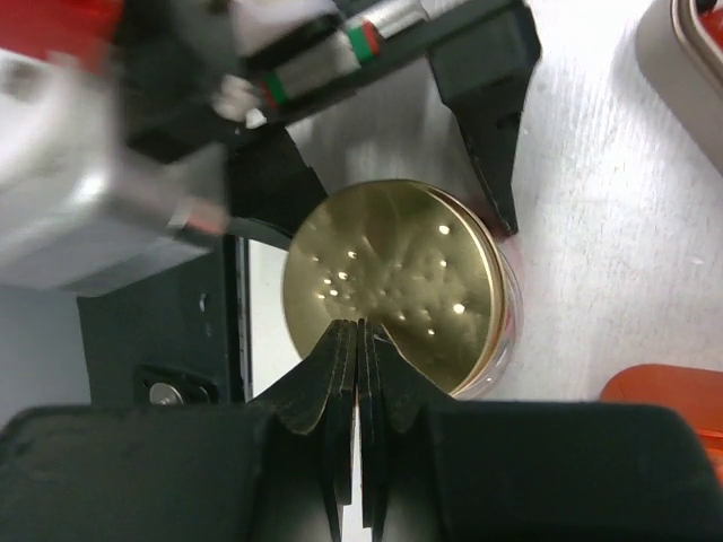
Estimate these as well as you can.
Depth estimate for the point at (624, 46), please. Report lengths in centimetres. 17.1 centimeters
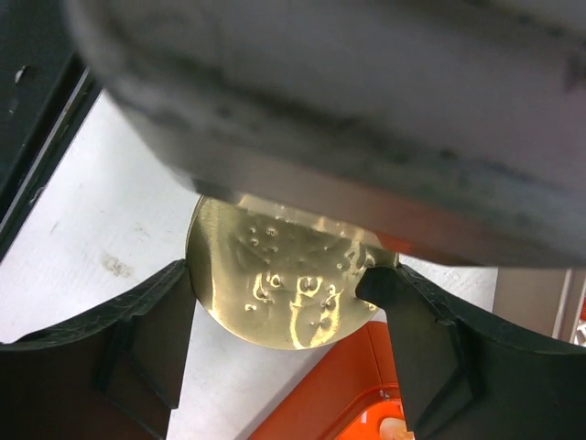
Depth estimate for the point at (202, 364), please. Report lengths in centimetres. 23.6 centimeters
